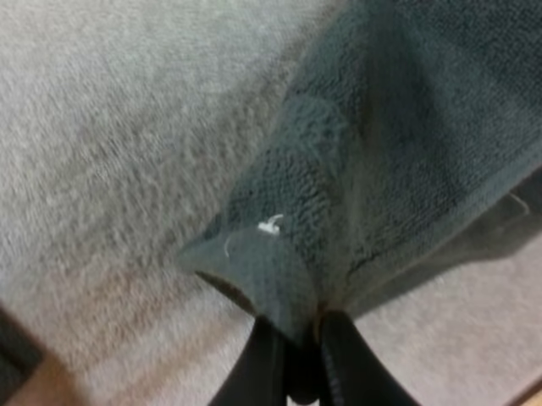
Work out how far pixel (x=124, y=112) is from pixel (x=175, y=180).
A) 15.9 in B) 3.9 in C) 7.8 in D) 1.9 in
D
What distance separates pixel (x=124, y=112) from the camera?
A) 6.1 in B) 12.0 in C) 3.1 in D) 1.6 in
B
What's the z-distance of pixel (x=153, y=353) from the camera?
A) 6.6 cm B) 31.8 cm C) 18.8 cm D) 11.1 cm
B
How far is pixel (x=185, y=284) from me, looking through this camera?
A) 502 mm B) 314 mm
B
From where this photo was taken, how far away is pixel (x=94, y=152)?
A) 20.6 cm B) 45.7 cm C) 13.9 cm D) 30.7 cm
D
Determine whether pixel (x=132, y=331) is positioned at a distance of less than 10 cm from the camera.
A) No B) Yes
A
